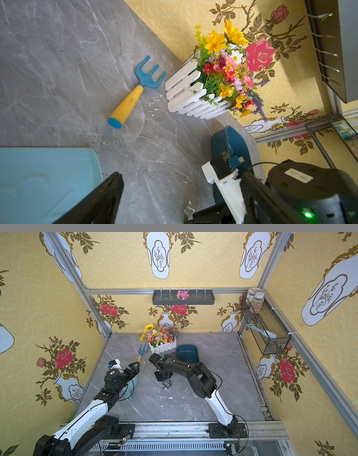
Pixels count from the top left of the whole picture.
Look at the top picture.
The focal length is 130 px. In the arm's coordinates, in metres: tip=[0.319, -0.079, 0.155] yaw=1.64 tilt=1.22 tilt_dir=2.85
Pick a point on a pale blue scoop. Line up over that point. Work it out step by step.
Pale blue scoop: at (39, 174)
Going straight down, the gripper lands at: (108, 190)
Error right in the image ≈ -0.081 m
Error up in the image ≈ 0.012 m
Image right, in the arm's axes = (cos(yaw), sin(yaw)) = (cos(1.64), sin(1.64)) = (-0.069, 0.998)
Image up, in the arm's axes = (-sin(yaw), cos(yaw)) = (-0.998, -0.069)
Move = error right × image right + error up × image up = -0.081 × (-0.069, 0.998) + 0.012 × (-0.998, -0.069) = (-0.006, -0.082) m
Target = tip + move = (0.319, -0.079) + (-0.006, -0.082) = (0.313, -0.161) m
Distance to move = √((-0.006)² + (-0.082)²) = 0.082 m
Lined up already (within 0.02 m)? 0.082 ≥ 0.02, so no
